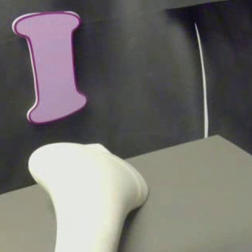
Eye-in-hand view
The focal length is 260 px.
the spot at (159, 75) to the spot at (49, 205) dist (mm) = 462
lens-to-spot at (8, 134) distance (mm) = 546
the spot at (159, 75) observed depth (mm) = 614
